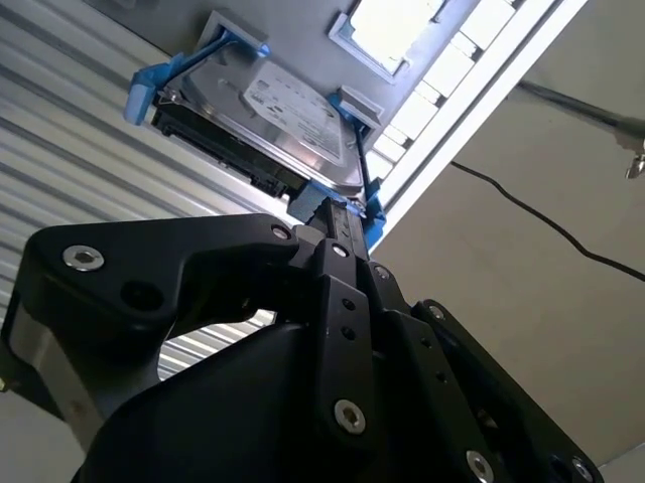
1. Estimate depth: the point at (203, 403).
I'd estimate 65 mm.
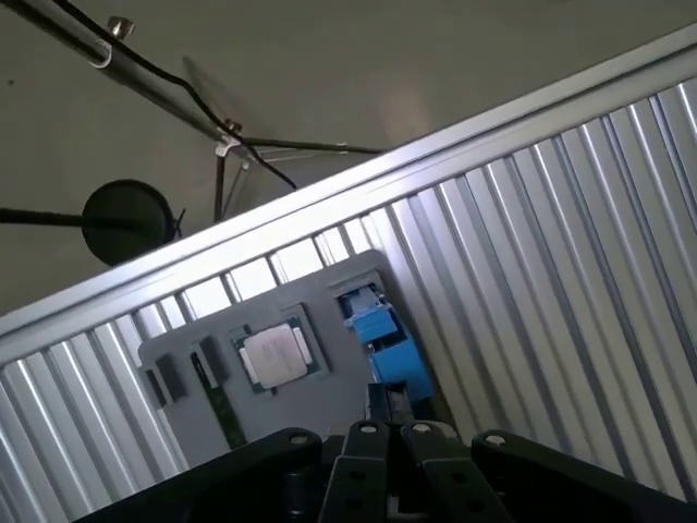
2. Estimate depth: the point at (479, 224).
I'd estimate 342 mm.
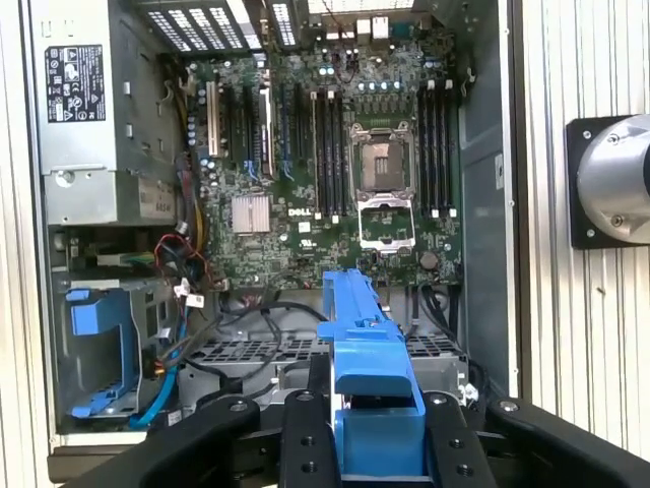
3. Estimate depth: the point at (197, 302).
I'd estimate 448 mm.
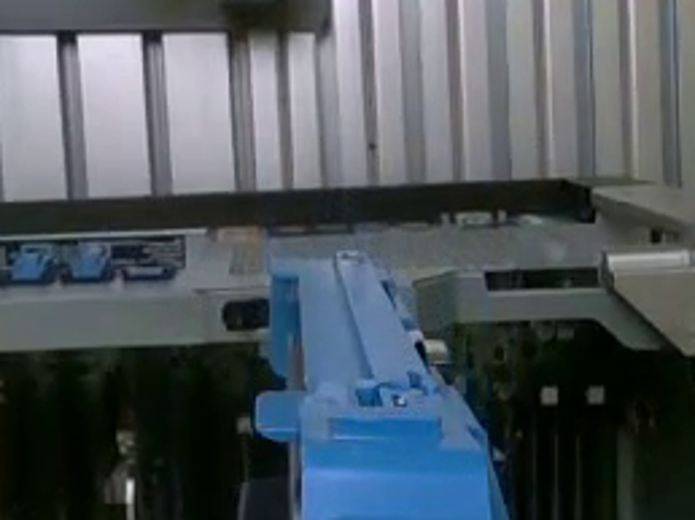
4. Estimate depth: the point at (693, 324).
I'd estimate 341 mm.
